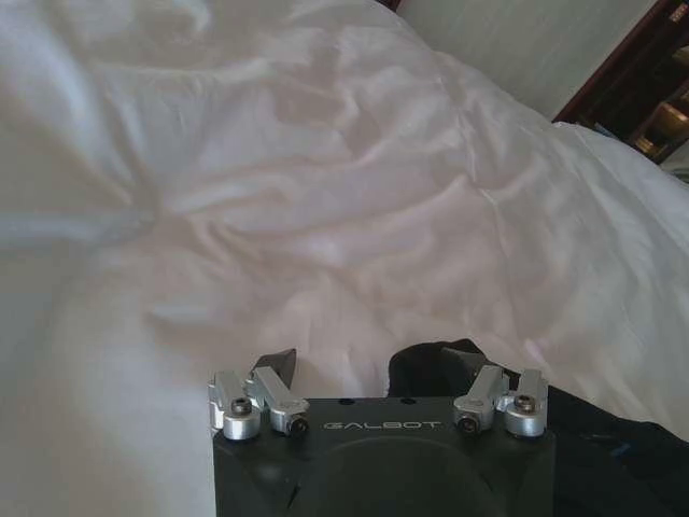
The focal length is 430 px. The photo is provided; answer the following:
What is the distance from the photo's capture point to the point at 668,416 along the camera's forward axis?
0.38 metres

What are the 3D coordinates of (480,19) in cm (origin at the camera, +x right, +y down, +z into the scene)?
(92.8, -169.1, 291.7)

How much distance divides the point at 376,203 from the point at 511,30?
3.23 meters

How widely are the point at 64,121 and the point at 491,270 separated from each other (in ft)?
1.11

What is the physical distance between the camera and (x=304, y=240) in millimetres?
314

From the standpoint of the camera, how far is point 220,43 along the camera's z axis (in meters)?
0.44

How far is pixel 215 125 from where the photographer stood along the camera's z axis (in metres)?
0.33

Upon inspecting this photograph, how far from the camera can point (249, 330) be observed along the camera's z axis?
0.23 metres

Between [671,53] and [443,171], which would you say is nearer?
[443,171]

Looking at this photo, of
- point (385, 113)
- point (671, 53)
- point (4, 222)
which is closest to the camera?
point (4, 222)

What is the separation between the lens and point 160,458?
0.523 feet

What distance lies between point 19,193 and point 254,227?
13.7 cm

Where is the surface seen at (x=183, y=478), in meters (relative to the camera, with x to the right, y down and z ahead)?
(-0.061, 0.080, 0.157)

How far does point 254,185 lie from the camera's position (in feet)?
1.06

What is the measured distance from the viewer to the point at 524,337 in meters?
0.35

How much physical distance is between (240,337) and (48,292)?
0.09 meters

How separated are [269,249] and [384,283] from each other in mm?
89

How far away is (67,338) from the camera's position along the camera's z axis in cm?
18.2

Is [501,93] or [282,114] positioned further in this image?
[501,93]

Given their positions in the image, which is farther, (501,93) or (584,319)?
(501,93)

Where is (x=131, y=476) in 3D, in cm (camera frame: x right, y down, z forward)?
(-7.8, 7.7, 15.2)

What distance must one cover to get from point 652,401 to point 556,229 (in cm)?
25.4

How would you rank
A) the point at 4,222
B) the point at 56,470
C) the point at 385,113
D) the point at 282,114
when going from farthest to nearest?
the point at 385,113
the point at 282,114
the point at 4,222
the point at 56,470
